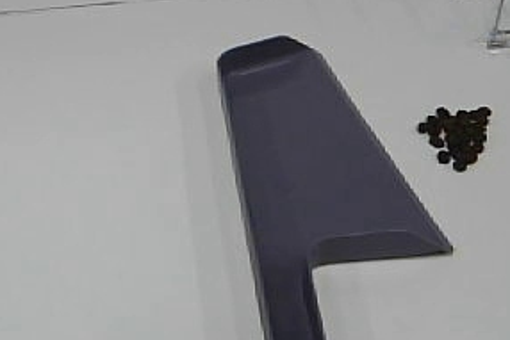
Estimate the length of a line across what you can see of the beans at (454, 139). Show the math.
Actual size ≈ 3.6 cm
Endpoints: (428, 139), (485, 139)
Apparent size = 485 - 428 = 57 px
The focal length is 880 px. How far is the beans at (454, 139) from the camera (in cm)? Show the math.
Distance from the camera = focal length * actual size / apparent size = 880 * 3.6 / 57 = 55.6 cm
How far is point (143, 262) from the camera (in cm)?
49.8
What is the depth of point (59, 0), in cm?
68.3
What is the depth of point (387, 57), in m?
0.626
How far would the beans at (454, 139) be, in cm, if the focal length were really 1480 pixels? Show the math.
Distance from the camera = focal length * actual size / apparent size = 1480 * 3.6 / 57 = 93.5 cm
